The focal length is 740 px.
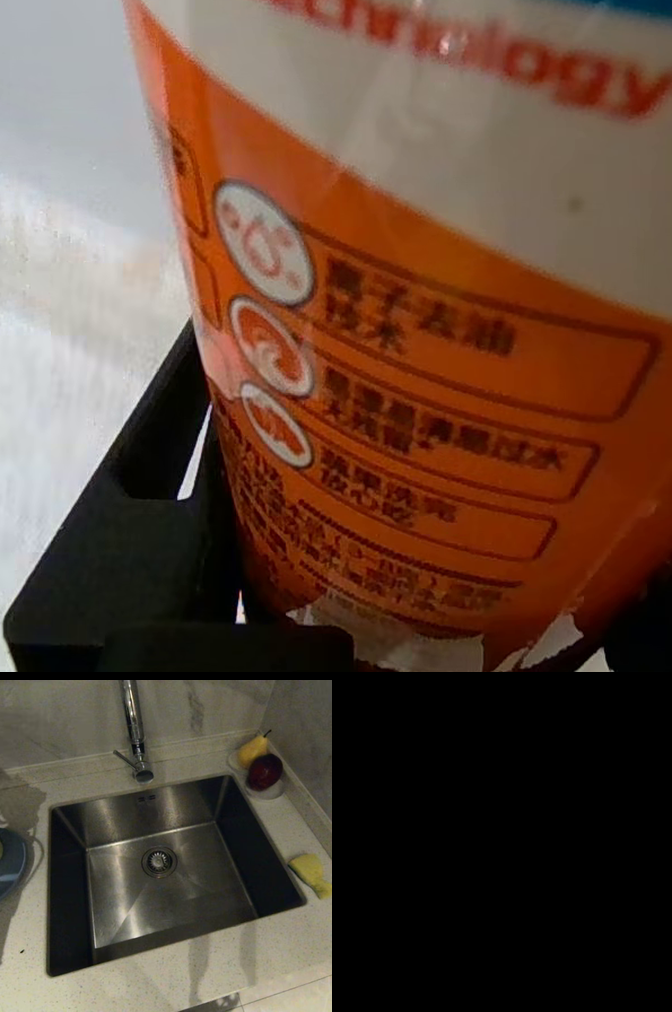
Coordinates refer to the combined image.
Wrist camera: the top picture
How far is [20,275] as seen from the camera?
282 millimetres

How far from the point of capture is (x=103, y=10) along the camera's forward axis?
0.720 ft

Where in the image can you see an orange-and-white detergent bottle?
(476, 331)

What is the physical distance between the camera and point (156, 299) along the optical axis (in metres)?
0.271

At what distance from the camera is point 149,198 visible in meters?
0.254

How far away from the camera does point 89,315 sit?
278 mm

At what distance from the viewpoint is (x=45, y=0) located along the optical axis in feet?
0.727

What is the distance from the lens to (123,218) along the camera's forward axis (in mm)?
261
